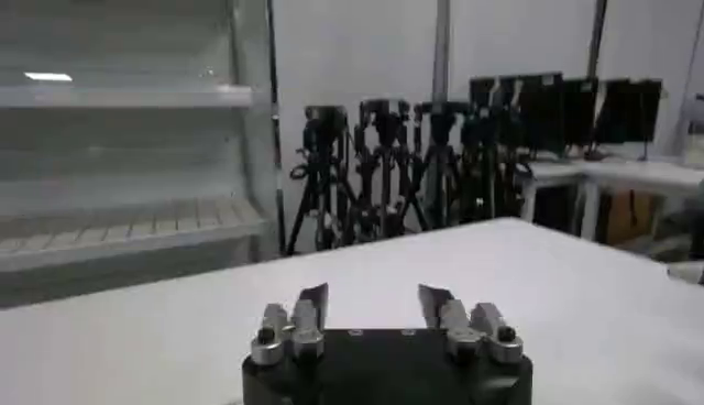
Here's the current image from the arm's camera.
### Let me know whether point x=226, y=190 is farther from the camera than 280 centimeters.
No

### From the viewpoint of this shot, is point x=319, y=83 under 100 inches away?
Yes

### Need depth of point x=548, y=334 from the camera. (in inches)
16.4 inches

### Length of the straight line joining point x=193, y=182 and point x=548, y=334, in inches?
48.0 inches

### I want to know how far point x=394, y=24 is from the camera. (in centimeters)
174.8 centimeters

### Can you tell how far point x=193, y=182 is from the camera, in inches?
51.3 inches

